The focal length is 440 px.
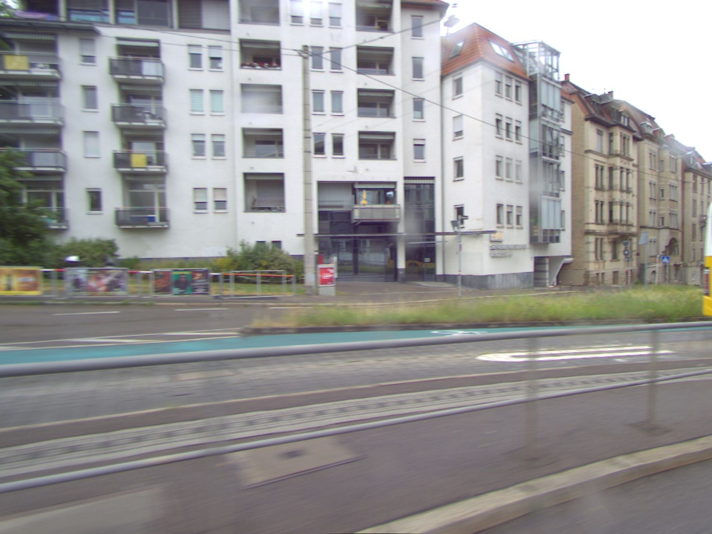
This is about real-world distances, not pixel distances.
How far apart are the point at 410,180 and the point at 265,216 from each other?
34.4 feet

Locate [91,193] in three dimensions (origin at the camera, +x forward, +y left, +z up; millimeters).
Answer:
(35145, 20464, 5450)

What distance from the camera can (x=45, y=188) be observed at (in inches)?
1158

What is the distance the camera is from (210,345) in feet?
26.0

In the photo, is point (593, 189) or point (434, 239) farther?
point (593, 189)

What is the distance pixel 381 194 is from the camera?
31.2 m

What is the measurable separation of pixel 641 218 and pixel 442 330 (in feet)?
165

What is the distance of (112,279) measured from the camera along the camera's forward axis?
1489 centimetres

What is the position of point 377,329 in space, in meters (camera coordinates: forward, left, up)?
(9.82, -0.49, -1.36)

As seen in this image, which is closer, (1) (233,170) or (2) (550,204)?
(1) (233,170)

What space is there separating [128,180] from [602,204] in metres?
41.0

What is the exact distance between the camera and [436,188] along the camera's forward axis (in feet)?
103

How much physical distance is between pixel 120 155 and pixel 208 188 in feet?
17.9

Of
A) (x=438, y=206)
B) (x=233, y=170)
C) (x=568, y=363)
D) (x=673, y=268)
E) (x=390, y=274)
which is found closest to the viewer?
(x=568, y=363)

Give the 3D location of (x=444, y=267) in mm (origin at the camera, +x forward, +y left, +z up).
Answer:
(31656, -6503, -21)

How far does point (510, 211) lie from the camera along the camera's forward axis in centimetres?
3138

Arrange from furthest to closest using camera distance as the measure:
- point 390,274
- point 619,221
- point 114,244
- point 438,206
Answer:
point 619,221, point 390,274, point 438,206, point 114,244

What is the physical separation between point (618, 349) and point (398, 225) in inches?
900

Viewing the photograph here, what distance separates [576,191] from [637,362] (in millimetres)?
38768

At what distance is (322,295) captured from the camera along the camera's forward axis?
19636 mm

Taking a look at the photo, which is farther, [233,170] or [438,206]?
[438,206]

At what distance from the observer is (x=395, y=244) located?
30.5 meters

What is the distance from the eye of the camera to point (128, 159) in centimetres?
2827
